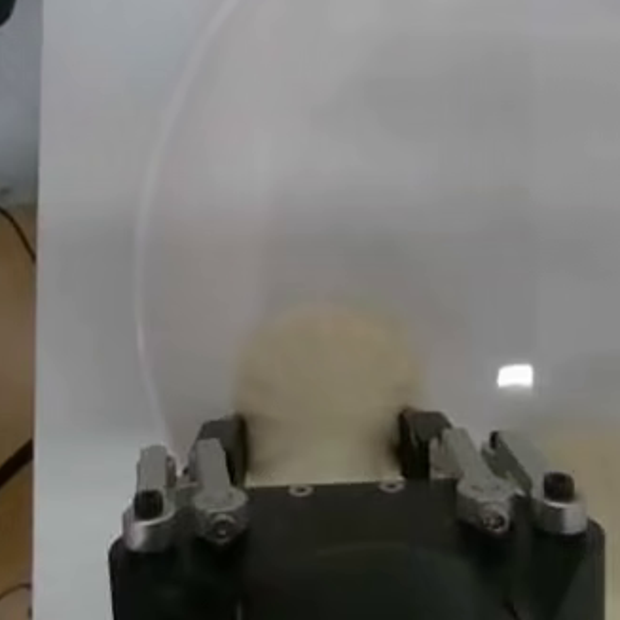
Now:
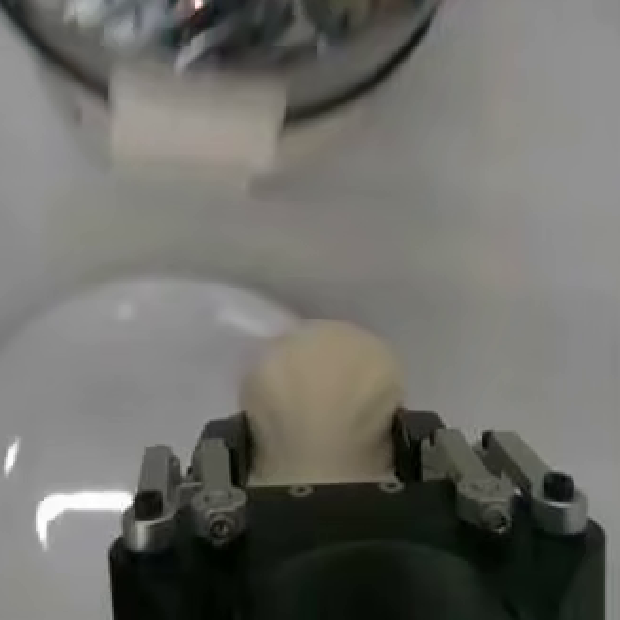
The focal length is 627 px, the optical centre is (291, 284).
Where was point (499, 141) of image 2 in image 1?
out of view
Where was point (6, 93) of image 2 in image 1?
out of view
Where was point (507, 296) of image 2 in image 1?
out of view
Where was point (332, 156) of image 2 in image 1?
out of view
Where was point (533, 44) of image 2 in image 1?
out of view
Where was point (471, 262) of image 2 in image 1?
out of view
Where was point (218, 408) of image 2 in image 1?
out of view
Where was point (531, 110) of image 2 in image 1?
out of view
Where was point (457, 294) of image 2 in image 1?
out of view
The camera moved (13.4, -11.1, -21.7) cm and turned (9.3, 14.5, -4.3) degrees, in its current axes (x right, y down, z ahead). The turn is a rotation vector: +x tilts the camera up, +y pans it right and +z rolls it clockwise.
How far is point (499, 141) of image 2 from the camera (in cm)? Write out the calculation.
Same point in image 1: out of view, so can't triangulate
Depth ≈ 57.4 cm
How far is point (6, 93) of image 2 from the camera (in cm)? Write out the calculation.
Same point in image 1: out of view, so can't triangulate
Depth ≈ 48.5 cm
